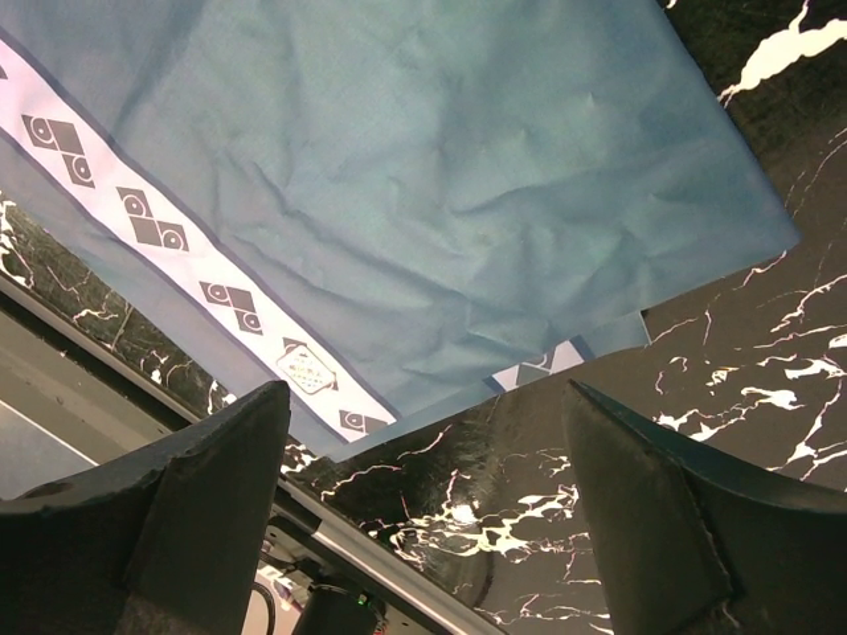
the cloth at column 375, row 201 from gripper fingertips: 9.9 cm
